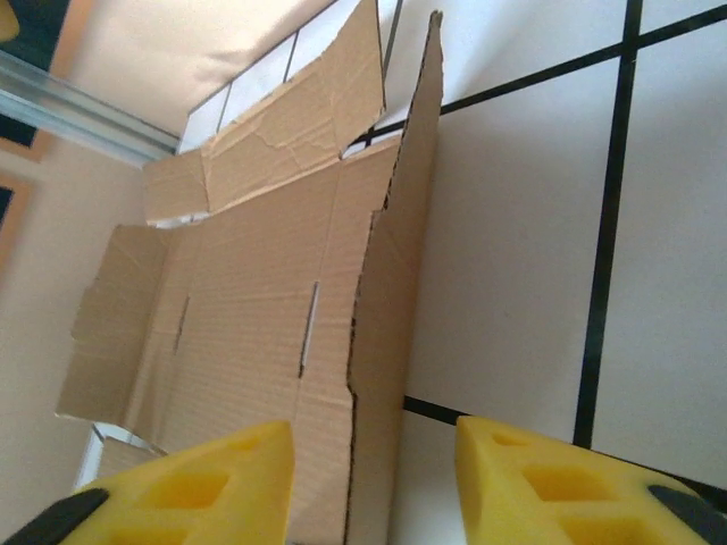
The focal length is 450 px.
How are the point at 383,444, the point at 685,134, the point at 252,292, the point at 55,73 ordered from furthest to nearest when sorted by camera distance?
1. the point at 55,73
2. the point at 252,292
3. the point at 383,444
4. the point at 685,134

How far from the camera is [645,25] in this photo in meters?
0.109

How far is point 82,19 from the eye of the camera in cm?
32.0

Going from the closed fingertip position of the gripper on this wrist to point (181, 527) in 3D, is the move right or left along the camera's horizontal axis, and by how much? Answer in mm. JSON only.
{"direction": "left", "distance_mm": 26}

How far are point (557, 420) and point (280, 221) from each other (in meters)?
0.165

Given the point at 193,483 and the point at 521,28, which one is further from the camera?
the point at 521,28

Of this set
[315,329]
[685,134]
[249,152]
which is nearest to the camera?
[685,134]

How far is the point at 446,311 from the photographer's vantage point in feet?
0.434

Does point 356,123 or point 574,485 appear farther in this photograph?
point 356,123

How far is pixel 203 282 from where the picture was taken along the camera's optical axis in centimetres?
28.3

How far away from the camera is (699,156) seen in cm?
9.3

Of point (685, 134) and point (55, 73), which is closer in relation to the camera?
point (685, 134)

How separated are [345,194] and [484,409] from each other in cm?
10.8

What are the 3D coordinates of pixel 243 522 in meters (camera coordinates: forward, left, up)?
(0.061, 0.016, -0.034)

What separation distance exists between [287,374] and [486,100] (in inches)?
5.01

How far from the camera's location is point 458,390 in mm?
122

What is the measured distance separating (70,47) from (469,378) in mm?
416

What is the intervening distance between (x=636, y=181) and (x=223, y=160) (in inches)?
9.69

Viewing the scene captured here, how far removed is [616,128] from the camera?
108 mm

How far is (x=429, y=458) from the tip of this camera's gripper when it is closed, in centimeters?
3.7

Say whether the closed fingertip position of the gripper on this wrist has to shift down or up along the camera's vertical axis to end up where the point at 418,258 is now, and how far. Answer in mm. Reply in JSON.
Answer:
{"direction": "up", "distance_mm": 40}

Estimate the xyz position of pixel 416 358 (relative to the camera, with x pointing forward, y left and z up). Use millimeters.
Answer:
(136, -16, -25)

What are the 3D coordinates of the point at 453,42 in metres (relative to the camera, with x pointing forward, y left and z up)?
(0.162, -0.033, 0.085)

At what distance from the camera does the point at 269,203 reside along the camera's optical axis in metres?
0.242

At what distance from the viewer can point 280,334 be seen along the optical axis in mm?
199

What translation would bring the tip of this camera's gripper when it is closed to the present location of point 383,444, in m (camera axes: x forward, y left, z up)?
(0.027, -0.003, -0.010)

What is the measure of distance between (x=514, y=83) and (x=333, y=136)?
0.304 feet
